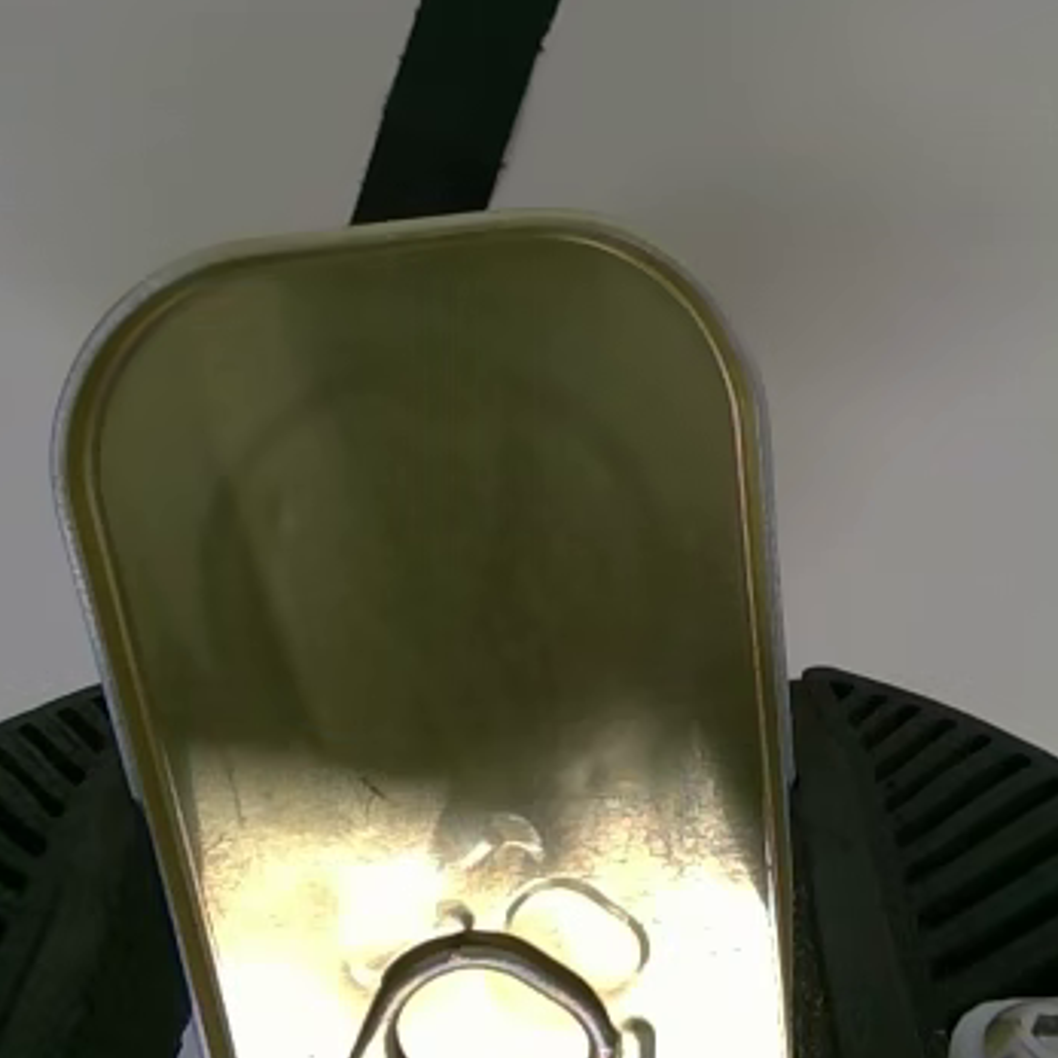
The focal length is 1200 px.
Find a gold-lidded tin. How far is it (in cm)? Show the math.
Location: (416, 516)
Edge pixels: (141, 799), (781, 707)
Size in pixels = sqrt((781 - 141)**2 + (799 - 707)**2) = 647 px
Physical size ~ 5.3 cm
Distance = focal length * physical size / size in pixels = 1200 * 5.3 / 647 = 9.8 cm
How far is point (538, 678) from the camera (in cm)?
9.8
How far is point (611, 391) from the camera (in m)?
0.096
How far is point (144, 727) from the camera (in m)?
0.096
